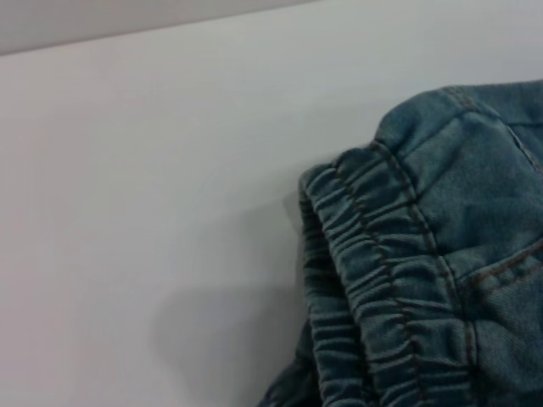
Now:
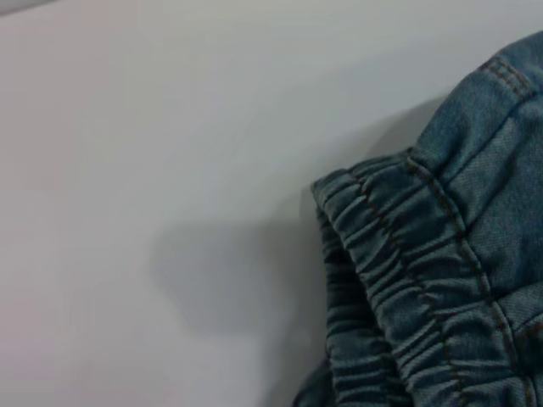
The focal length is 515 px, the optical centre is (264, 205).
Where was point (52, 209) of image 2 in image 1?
[60, 212]
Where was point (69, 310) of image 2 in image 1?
[64, 301]
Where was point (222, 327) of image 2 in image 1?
[201, 328]
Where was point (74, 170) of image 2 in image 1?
[85, 180]
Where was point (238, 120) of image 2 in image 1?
[236, 150]
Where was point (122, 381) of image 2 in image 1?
[104, 368]
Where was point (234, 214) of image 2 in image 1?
[223, 231]
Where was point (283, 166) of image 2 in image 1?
[272, 193]
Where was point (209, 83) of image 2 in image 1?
[214, 117]
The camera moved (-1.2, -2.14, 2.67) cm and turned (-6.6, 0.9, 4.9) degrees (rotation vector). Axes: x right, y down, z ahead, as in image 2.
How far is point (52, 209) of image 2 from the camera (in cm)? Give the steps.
Same point in image 1: (60, 212)
Lens distortion: small
Corrected for the turn = (60, 212) rotated by (6.6, -0.9, -4.9) degrees = (49, 170)
Disparity in y = 170 − 209 = -39 px
Pixels from centre = 170 − 205 = -35 px
Depth = (focal length × move down − pixels from centre × move ahead) ÷ disparity = (515 × (-2.14) − (-35) × 2.67) ÷ (-39) = (-1102.1 − (-93.45)) ÷ (-39) = -1008.65 ÷ (-39) = 25.9 cm
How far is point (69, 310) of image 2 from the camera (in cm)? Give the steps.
Same point in image 1: (64, 301)
Lens distortion: small
Corrected for the turn = (64, 301) rotated by (6.6, -0.9, -4.9) degrees = (64, 258)
Disparity in y = 258 − 310 = -52 px
Pixels from centre = 258 − 205 = 53 px
Depth = (focal length × move down − pixels from centre × move ahead) ÷ disparity = (515 × (-2.14) − 53 × 2.67) ÷ (-52) = (-1102.1 − 141.51) ÷ (-52) = -1243.61 ÷ (-52) = 23.9 cm
